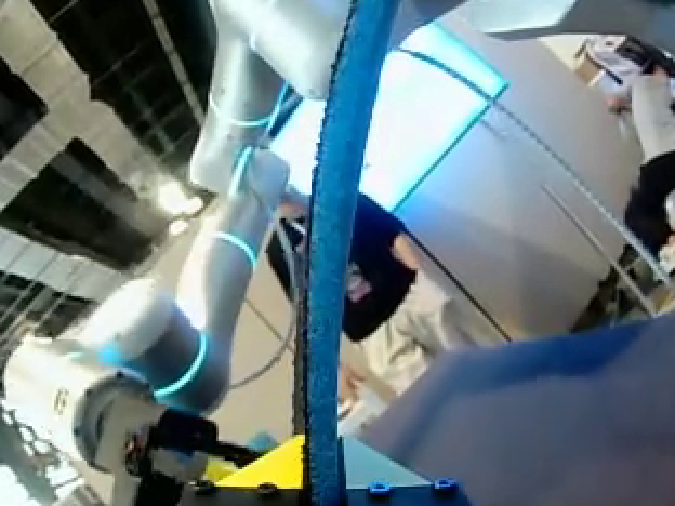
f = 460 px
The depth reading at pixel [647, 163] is 199 centimetres.
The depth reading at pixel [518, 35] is 53 centimetres.
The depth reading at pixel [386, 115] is 190 centimetres.
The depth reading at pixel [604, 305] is 214 centimetres.
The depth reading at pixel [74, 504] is 328 centimetres.
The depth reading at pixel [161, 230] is 678 centimetres.
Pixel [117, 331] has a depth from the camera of 39 centimetres.
